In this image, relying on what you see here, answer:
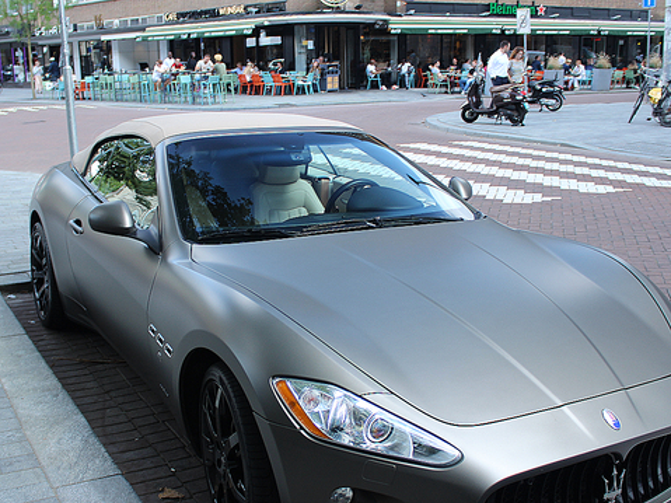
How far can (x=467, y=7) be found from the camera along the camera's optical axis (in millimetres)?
41761

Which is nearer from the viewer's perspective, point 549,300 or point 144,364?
point 549,300

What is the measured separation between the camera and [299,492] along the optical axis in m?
2.31

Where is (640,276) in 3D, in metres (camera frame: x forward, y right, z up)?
(3.31, 1.29, -0.11)

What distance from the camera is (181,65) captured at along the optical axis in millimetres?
32539

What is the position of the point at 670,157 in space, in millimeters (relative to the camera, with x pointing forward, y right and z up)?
(13360, 5685, 1594)

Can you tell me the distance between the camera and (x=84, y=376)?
14.4 feet

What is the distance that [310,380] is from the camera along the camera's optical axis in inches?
92.3

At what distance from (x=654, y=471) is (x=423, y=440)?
80cm

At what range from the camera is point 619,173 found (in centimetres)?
1184

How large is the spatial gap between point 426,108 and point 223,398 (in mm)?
24187

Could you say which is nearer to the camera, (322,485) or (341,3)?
(322,485)

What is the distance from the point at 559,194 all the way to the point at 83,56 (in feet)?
157

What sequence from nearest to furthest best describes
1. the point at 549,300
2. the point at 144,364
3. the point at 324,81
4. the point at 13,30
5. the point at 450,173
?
the point at 549,300 → the point at 144,364 → the point at 450,173 → the point at 324,81 → the point at 13,30

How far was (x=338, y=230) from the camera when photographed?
3435 mm

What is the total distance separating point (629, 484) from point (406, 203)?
1823mm

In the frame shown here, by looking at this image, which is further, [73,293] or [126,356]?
[73,293]

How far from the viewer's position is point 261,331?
2.55m

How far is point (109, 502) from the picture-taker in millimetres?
3031

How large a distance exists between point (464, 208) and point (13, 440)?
2437 mm

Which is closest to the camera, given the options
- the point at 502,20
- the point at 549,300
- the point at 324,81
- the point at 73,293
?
the point at 549,300

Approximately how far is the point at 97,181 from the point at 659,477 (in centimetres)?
335

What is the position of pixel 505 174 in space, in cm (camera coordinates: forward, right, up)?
(1180, 256, 116)
